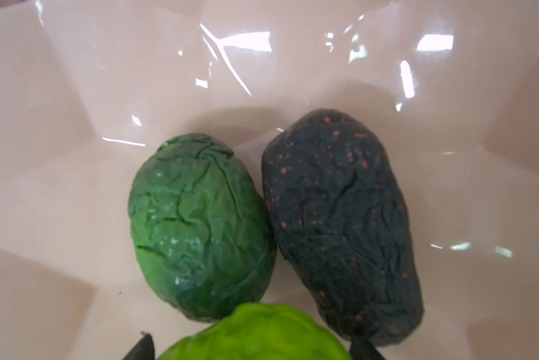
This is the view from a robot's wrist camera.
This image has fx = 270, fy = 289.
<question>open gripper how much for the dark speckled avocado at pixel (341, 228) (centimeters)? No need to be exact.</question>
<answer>Somewhere near 4 cm.</answer>
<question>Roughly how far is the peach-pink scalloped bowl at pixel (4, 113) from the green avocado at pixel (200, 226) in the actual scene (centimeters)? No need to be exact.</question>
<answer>approx 9 cm</answer>
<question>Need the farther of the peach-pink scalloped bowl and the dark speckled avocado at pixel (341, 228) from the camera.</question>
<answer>That's the peach-pink scalloped bowl.</answer>
